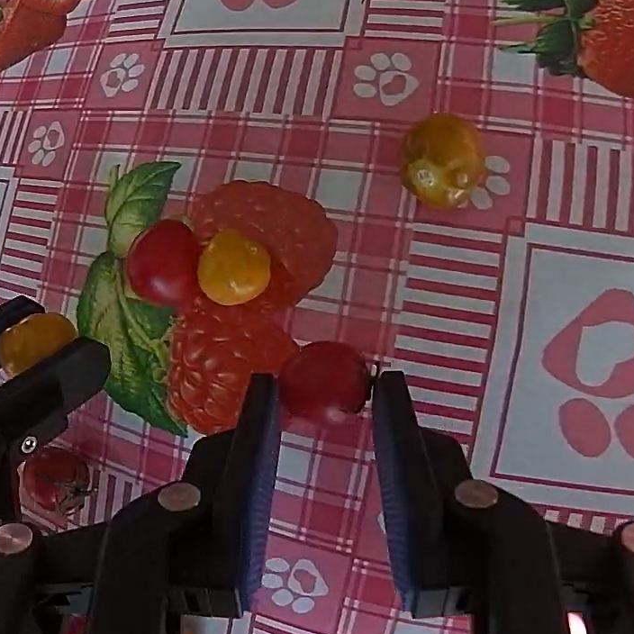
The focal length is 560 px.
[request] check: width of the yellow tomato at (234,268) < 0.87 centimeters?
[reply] Nope.
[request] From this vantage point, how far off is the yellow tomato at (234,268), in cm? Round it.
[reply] 14 centimeters.
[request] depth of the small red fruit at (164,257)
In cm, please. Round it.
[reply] 15 centimeters.
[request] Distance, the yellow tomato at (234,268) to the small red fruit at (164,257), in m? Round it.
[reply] 0.02 meters.
